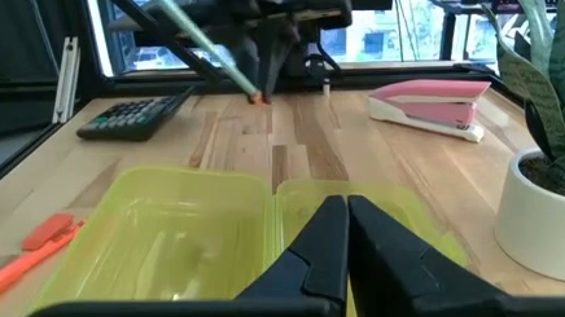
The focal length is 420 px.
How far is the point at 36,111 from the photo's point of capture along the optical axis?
2.385ft

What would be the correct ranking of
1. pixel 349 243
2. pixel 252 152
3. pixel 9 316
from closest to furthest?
pixel 349 243 → pixel 9 316 → pixel 252 152

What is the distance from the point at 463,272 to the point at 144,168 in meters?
0.385

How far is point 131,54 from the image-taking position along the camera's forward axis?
86.2cm

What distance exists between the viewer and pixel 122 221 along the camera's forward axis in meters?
0.422

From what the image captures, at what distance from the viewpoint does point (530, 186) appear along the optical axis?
0.316 m

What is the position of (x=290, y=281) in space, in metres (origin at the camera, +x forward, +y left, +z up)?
(0.064, -0.001, -0.018)

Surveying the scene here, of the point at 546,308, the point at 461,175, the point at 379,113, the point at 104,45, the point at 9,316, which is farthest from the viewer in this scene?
the point at 104,45

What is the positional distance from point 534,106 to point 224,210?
293 millimetres

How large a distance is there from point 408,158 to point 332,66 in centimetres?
31.7

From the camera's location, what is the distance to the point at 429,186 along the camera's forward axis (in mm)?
457

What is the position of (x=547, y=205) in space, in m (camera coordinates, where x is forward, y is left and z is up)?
(0.308, -0.202, -0.036)

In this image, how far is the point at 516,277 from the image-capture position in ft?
1.076

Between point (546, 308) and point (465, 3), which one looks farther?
point (465, 3)

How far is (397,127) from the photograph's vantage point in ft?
1.968

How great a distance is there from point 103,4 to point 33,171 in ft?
1.216

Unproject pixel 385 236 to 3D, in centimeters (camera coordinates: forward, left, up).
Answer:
(8.0, -2.0, -1.5)

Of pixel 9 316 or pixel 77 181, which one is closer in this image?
pixel 9 316

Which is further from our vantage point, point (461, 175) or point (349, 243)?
point (461, 175)

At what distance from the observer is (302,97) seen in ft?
2.382

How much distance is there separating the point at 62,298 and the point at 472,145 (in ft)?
1.581

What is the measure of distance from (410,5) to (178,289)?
3.261 m

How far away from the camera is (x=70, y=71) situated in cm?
69.1
